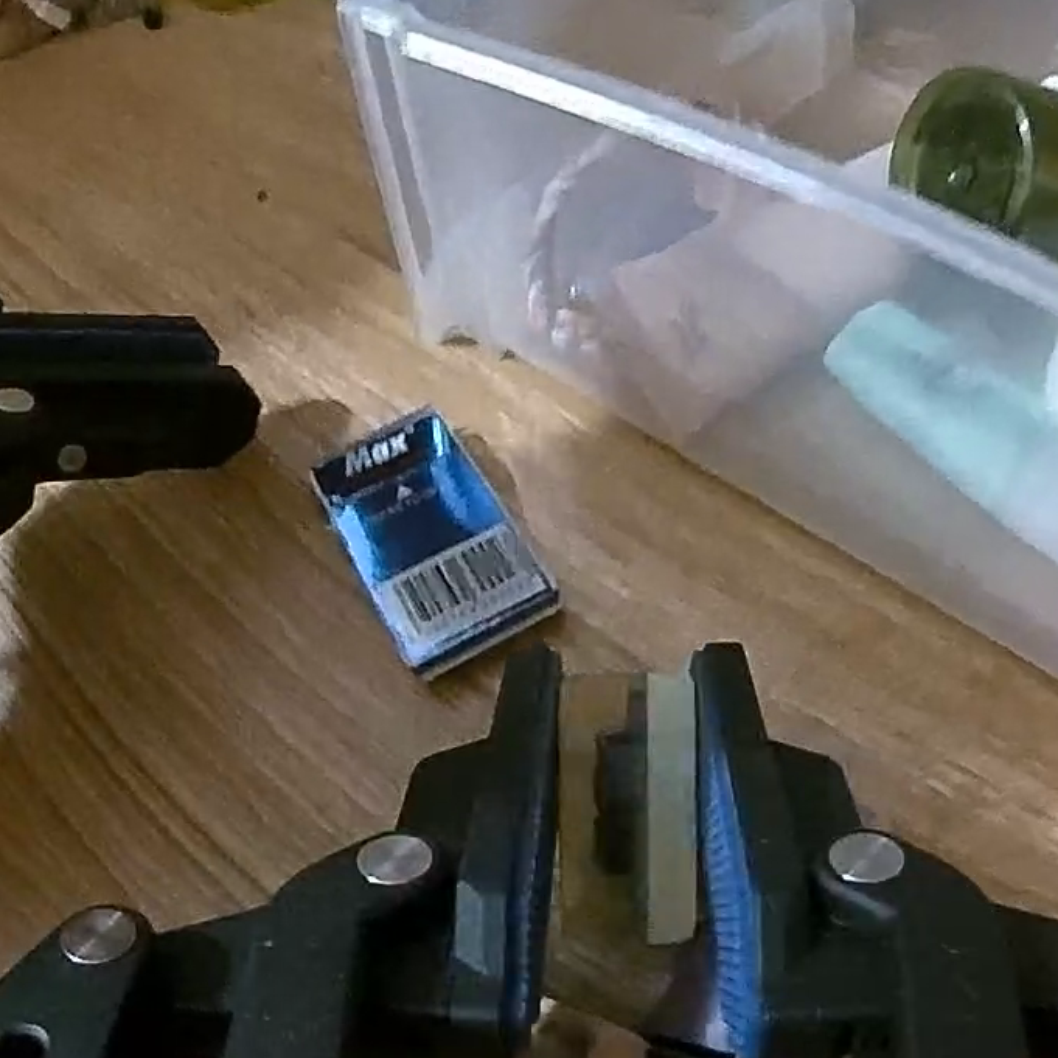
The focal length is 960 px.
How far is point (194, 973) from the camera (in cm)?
6.5
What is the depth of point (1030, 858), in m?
0.126
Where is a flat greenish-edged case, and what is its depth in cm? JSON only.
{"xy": [643, 808], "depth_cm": 10.7}
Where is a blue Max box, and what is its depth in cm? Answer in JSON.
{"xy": [434, 539], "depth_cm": 15.9}
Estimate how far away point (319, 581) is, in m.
0.163
